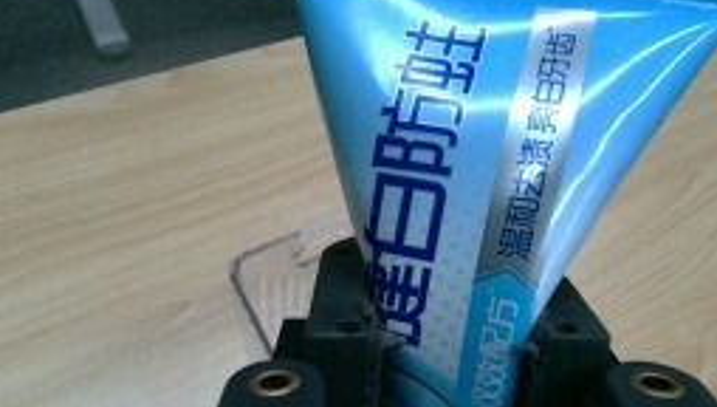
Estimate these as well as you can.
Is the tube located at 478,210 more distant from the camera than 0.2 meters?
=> No
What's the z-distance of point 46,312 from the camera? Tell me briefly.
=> The range from the camera to point 46,312 is 0.31 meters.
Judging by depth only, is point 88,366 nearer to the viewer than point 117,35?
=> Yes
